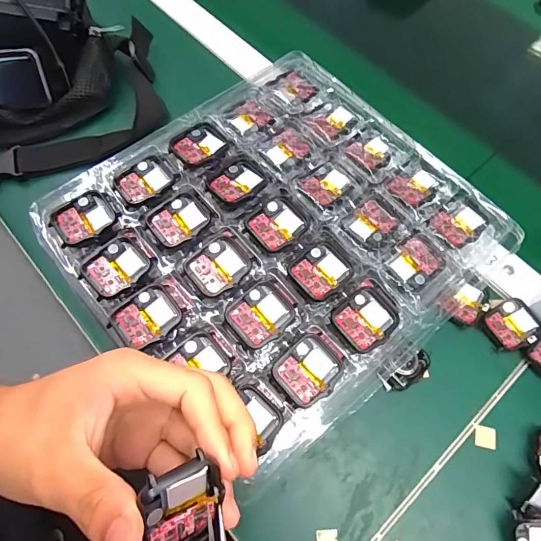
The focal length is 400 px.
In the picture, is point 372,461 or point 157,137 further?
point 157,137

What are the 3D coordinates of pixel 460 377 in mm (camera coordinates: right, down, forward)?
(159, 90, 336)

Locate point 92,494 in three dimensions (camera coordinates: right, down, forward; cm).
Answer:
(-7.2, 9.1, 16.3)

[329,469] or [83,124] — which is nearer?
[329,469]

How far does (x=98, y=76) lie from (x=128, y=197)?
0.197 metres

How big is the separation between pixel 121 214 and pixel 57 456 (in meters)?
0.185

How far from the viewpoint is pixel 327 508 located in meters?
0.298

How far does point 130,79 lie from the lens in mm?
445

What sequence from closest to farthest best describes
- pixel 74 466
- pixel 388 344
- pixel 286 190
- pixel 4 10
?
pixel 74 466, pixel 388 344, pixel 286 190, pixel 4 10

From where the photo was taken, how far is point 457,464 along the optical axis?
0.311m

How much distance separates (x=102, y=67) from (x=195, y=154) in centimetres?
19.1

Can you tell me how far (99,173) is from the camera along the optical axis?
12.86 inches

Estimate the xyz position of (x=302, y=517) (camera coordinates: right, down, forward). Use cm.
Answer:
(2.3, 18.2, 29.5)

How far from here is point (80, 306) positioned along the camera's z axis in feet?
1.178

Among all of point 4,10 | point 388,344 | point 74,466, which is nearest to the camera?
point 74,466

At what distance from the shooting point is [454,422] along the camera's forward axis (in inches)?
12.69

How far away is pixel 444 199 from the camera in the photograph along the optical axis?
0.334 meters

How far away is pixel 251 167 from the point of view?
329 millimetres

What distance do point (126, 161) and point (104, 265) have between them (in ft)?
0.312

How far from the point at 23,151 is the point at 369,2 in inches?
42.39

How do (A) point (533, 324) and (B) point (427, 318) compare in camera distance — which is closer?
(B) point (427, 318)

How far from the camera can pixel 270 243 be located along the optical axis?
304 mm

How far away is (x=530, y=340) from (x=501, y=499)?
127mm
